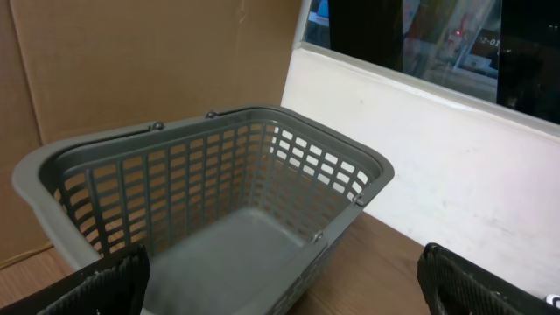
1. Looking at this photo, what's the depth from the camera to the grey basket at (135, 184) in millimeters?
approximately 402 mm
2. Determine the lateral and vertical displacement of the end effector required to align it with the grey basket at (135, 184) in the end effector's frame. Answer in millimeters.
210 mm to the left and 138 mm down
